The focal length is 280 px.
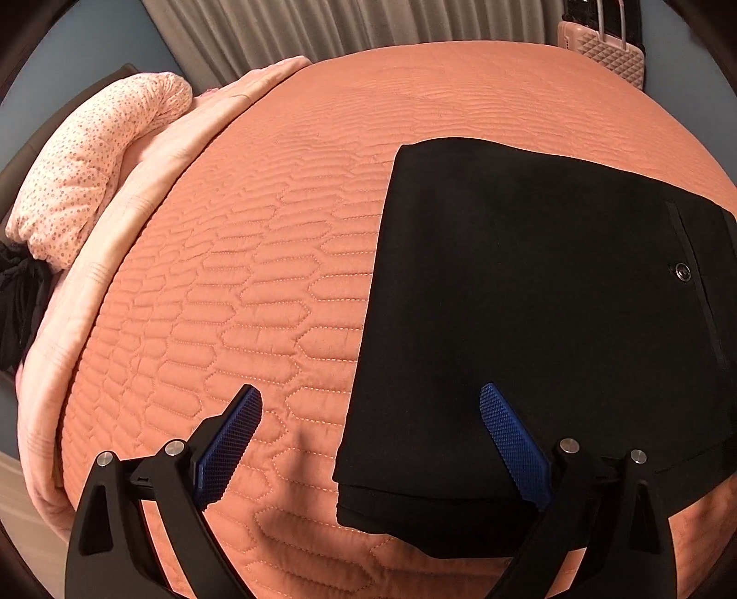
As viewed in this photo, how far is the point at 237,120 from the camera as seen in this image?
19.01 inches

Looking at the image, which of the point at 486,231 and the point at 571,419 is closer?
the point at 571,419

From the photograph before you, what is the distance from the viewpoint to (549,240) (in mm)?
154

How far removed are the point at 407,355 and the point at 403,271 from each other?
52 millimetres

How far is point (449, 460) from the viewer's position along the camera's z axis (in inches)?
4.34

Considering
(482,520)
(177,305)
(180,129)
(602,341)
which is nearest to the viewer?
(482,520)

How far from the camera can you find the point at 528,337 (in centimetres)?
12.8

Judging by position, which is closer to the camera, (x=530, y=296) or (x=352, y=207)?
(x=530, y=296)

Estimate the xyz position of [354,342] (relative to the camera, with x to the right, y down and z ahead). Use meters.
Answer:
(-0.009, 0.018, 0.154)

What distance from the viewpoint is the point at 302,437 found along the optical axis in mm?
133

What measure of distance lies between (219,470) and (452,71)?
0.628 m

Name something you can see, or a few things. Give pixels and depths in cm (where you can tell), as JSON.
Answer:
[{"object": "black pants", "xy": [530, 299], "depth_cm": 13.8}, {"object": "button", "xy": [681, 273]}, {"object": "orange quilted bed", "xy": [258, 257], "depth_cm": 20.7}]

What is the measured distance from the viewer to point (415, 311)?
15.0cm

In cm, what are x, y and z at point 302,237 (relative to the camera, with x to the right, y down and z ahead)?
(-5.2, -5.5, 20.7)

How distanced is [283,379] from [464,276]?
0.117 metres

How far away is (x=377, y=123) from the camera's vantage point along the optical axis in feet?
0.961

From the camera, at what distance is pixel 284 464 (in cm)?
12.8

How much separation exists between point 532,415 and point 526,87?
19.48 inches
